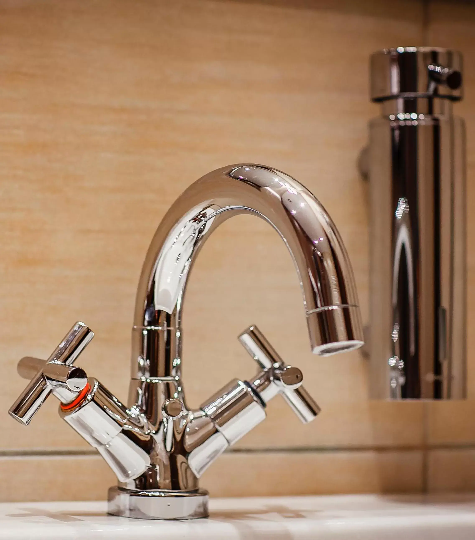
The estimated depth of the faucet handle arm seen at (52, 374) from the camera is 0.552 m.
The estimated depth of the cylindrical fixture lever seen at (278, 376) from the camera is 0.588 m.
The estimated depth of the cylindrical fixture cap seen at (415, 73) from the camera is 0.665 m.
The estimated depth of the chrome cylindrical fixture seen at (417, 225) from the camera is 0.666 m.
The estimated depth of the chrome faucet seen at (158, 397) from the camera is 0.587 m.
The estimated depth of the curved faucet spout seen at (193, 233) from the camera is 0.589 m.
